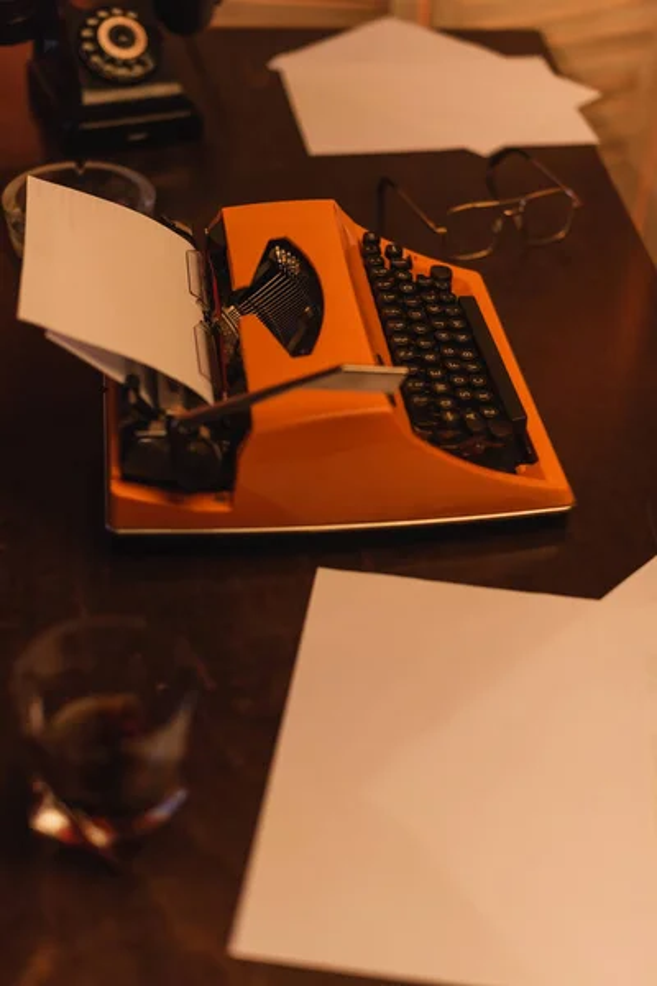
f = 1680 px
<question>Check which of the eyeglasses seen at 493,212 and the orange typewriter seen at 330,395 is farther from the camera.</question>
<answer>eyeglasses</answer>
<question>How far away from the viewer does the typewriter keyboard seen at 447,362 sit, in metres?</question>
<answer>1.128</answer>
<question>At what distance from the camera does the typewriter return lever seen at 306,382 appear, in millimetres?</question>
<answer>977</answer>
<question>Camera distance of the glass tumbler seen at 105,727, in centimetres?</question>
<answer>92.6</answer>
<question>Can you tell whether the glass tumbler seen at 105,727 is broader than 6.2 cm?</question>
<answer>Yes</answer>
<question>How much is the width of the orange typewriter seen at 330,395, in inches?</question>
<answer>10.4</answer>
